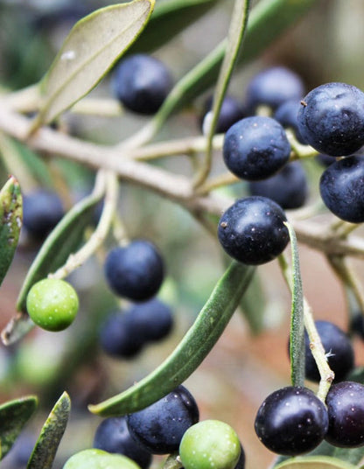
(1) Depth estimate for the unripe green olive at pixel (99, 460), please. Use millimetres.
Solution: 168 millimetres
